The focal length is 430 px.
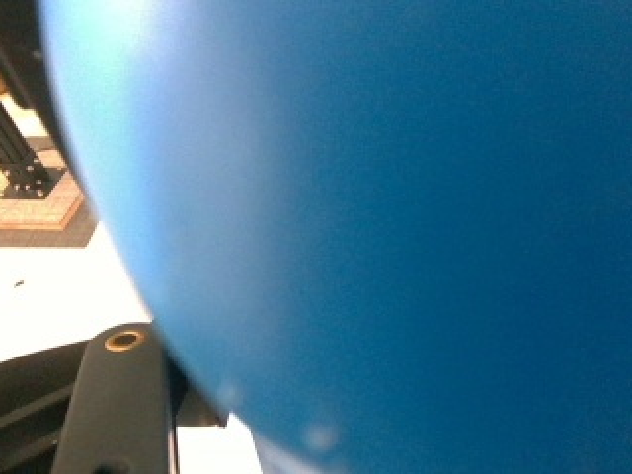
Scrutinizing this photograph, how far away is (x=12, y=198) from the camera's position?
1.441 m

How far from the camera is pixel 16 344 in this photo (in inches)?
42.08

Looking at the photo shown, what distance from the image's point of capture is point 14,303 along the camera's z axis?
115.7 centimetres

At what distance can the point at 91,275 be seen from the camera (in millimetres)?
1213

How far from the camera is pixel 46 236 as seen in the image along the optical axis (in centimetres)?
133.1

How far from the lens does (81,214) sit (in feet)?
4.562

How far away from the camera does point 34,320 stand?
3.664ft

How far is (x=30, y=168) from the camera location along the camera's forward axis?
1.433 metres
